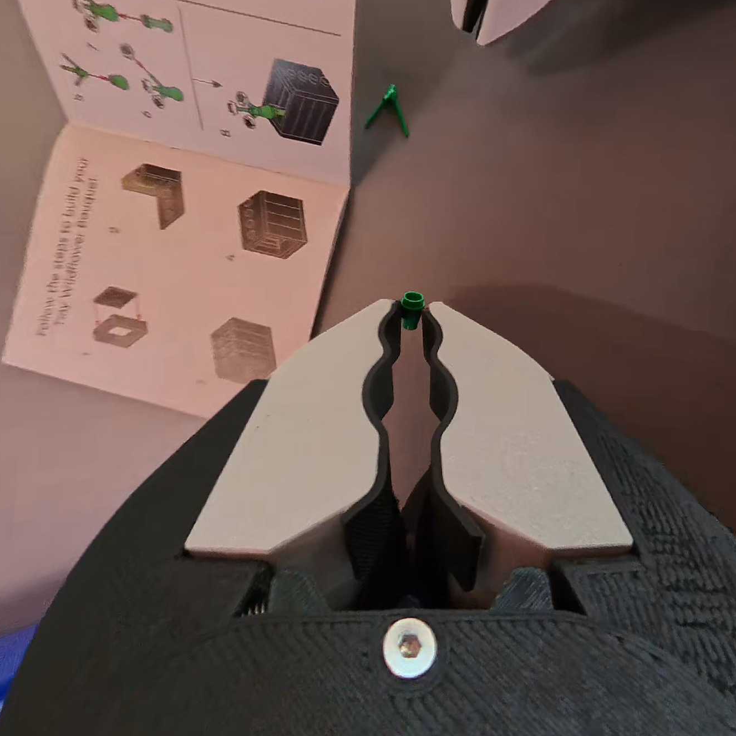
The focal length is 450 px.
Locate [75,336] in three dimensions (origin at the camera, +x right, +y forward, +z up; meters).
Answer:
(-0.116, 0.193, 0.014)

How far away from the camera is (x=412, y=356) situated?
0.17 m

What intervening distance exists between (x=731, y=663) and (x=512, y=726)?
0.03 m

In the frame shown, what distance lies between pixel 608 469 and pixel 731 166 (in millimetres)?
160

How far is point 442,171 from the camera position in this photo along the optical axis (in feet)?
0.56

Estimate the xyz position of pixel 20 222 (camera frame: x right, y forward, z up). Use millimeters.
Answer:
(-141, 197, 61)

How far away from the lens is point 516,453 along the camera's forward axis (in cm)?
7.6

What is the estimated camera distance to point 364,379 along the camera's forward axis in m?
0.10

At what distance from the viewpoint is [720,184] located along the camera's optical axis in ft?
0.50

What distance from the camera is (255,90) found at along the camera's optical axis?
0.512 feet

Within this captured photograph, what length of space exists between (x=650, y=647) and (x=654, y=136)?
0.597ft

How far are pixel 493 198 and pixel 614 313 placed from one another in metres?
0.07

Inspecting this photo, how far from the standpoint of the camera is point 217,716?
49 millimetres

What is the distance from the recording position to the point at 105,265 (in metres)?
0.19

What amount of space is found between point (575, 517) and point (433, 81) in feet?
0.57

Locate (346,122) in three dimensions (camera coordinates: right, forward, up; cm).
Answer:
(-0.6, 15.4, 8.7)

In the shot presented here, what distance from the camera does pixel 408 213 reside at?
0.568 ft
